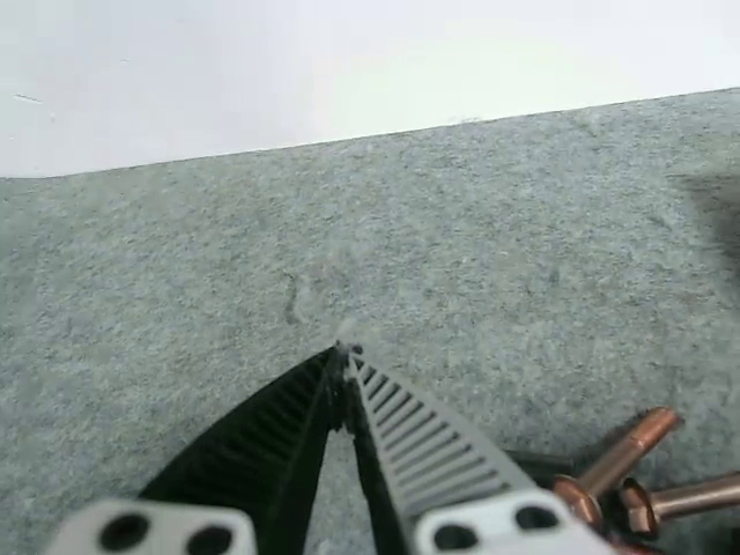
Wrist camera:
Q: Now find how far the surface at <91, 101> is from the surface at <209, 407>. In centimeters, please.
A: 34
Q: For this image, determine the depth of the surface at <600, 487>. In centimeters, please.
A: 18
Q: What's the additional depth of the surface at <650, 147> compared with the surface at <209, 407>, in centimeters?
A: 11
